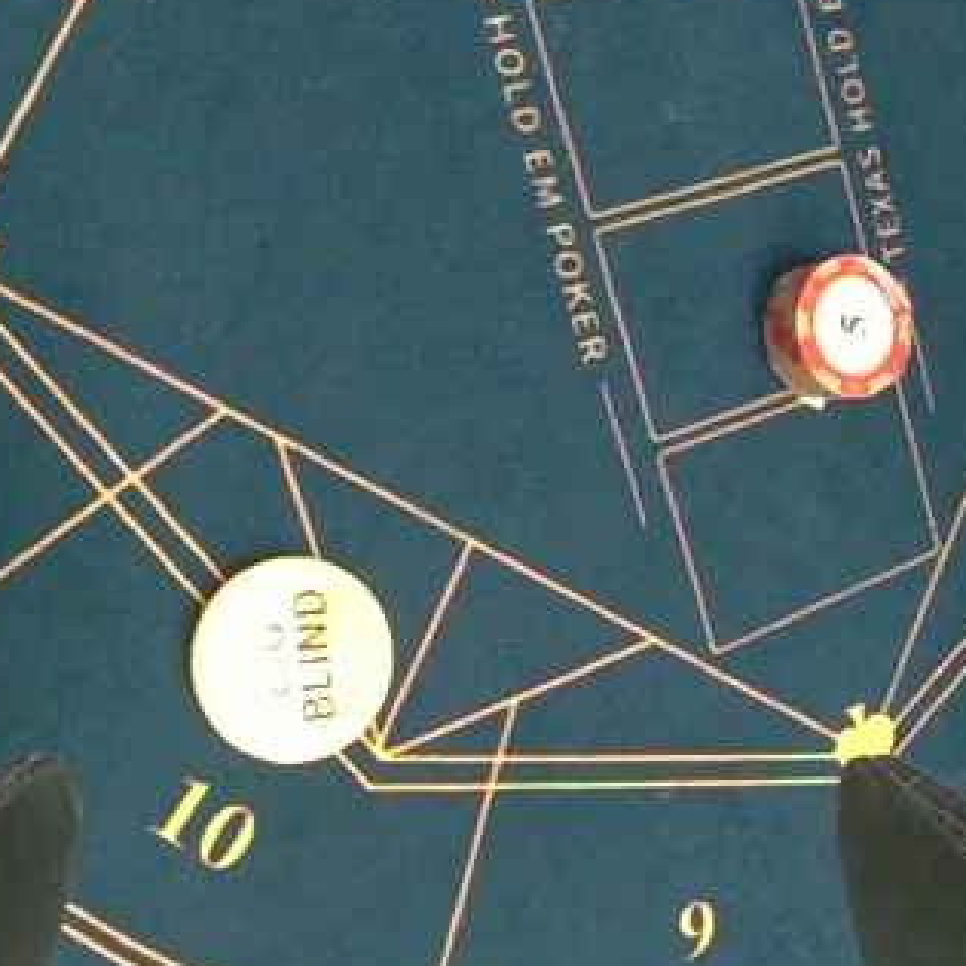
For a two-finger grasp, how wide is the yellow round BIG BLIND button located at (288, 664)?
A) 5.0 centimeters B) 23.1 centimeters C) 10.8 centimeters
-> A
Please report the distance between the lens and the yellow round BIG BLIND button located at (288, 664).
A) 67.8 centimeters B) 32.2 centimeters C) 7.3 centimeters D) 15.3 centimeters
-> B
